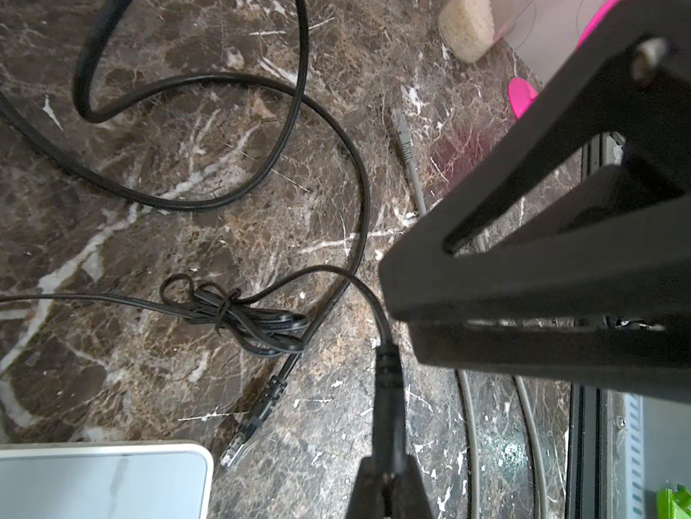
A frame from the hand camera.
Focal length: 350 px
Prompt: What's the length of the vector from pixel (313, 510) to the white switch at pixel (39, 515)?
Response: Straight line: 11.8 cm.

Prompt: What's the length of the vector from the small black plug at pixel (387, 394) to pixel (142, 83)?
Response: Straight line: 23.0 cm.

Prompt: What's the length of the vector from the worktop at pixel (50, 230) to pixel (460, 157)?
Response: Straight line: 30.8 cm.

Prompt: What's the length of the vector from pixel (283, 269) to pixel (334, 276)?
Response: Straight line: 3.5 cm.

Prompt: What's the length of the vector from pixel (540, 406) to pixel (430, 402)?
Response: Straight line: 12.9 cm.

Prompt: I'm trying to tell which is farther from the camera, the white switch at pixel (39, 515) or the worktop at pixel (50, 230).
Response: That would be the worktop.

Prompt: What's the camera depth reading for pixel (460, 157)?
Response: Roughly 34.1 cm from the viewpoint.

